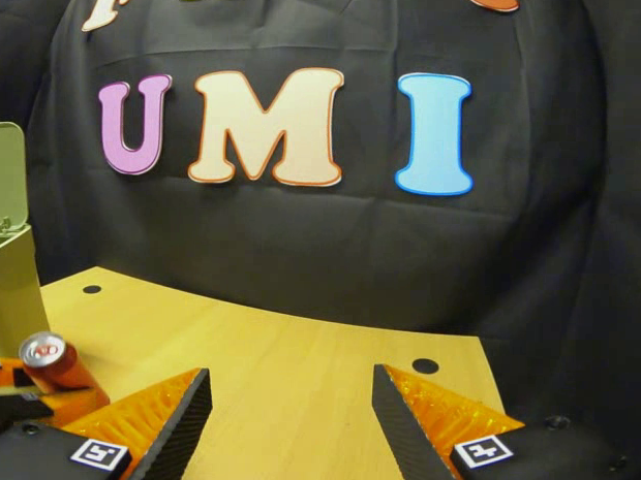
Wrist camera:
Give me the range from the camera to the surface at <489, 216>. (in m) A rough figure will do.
Estimated at 0.67 m.
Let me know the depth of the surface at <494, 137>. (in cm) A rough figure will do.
It's roughly 63 cm from the lens.
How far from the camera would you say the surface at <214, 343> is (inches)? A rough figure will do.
Maybe 26 in.
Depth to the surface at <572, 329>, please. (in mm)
The depth is 693 mm.
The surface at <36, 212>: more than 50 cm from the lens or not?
Yes.
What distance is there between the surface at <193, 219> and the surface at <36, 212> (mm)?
748 mm or so.
